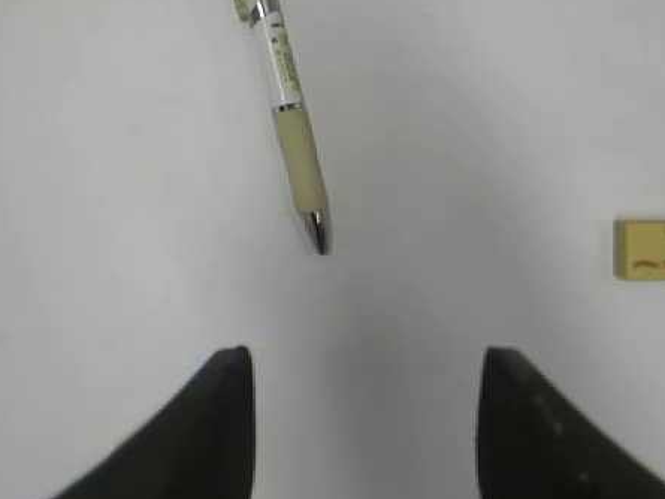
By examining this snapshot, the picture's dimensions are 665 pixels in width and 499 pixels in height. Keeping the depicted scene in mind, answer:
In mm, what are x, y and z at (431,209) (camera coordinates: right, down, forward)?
(37, -15, 272)

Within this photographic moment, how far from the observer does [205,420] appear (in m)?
0.094

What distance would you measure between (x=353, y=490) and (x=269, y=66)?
0.159 metres

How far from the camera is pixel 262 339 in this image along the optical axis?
0.897ft

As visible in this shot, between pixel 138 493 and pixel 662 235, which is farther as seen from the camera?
pixel 662 235

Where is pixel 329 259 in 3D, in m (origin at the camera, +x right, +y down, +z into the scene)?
(-0.001, 0.004, 0.272)

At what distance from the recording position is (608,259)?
0.277 m

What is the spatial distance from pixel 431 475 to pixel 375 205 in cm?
10.3

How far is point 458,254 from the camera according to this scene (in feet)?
0.899

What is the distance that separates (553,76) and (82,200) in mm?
178

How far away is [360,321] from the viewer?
10.81 inches

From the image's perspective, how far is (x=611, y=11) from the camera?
0.269m

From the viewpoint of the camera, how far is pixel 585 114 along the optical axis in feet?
0.891

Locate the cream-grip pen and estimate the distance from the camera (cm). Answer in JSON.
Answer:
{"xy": [272, 60], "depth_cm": 25.7}

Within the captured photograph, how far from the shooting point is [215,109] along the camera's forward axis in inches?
10.45

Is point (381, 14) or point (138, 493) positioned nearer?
point (138, 493)

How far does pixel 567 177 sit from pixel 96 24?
18.1cm
